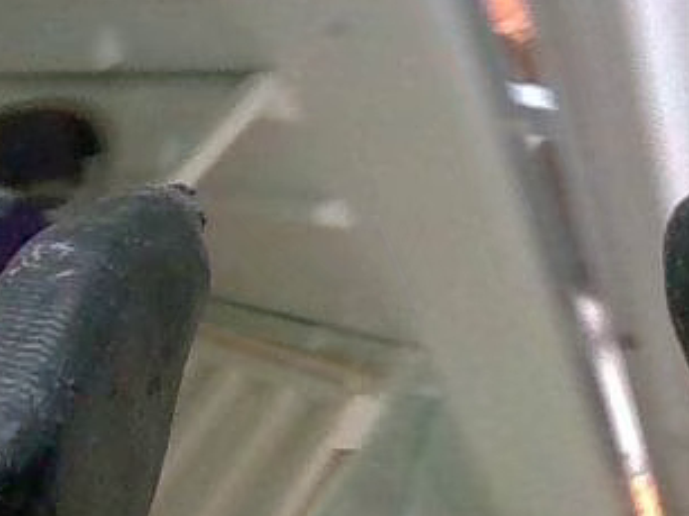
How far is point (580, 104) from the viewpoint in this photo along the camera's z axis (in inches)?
12.46

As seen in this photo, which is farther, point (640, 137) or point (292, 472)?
point (292, 472)

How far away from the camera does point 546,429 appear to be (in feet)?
1.63

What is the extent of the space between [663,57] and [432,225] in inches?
5.92

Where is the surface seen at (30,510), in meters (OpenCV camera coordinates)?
(-0.020, 0.016, 0.061)

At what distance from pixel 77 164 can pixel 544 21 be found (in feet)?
0.54

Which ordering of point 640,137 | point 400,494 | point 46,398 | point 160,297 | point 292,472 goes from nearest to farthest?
point 46,398 < point 160,297 < point 640,137 < point 292,472 < point 400,494

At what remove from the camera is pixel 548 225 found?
1.239ft

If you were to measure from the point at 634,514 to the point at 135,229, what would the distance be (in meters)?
0.51

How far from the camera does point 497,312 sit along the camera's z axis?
43.9 centimetres

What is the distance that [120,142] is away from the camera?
37.0cm

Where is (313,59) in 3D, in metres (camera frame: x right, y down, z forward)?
(-0.013, -0.080, 0.361)

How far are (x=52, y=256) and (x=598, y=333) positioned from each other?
0.37 meters

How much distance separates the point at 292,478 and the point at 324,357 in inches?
2.69

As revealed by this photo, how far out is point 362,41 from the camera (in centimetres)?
34.3

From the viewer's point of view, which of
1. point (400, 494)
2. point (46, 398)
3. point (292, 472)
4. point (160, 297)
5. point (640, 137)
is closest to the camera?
point (46, 398)

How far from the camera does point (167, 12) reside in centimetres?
37.9

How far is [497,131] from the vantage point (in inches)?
13.76

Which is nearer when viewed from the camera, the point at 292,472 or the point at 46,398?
the point at 46,398

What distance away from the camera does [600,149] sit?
1.075 ft

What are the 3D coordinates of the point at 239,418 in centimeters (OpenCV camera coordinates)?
(-5.2, 7.9, 45.9)

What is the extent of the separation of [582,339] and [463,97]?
0.475 feet
